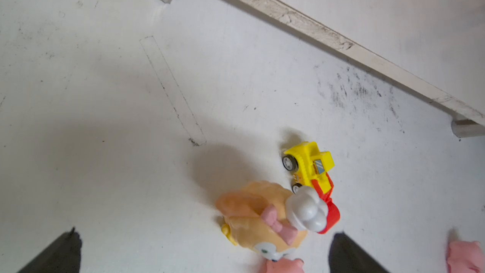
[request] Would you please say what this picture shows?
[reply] A few small, colourful toy-like objects rest on a pale surface, seen from a camera on a gripper.
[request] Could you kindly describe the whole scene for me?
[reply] A pale, worn surface holds a small yellow toy vehicle with red parts next to an orange toy figure, with pinkish objects near the bottom and right edges. A light-coloured bar runs diagonally across the top right. Dark, blurry gripper fingers show at the bottom edge.
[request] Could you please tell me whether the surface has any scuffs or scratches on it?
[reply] Yes, it does.
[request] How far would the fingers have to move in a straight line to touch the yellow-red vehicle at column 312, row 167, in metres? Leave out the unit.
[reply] 0.148
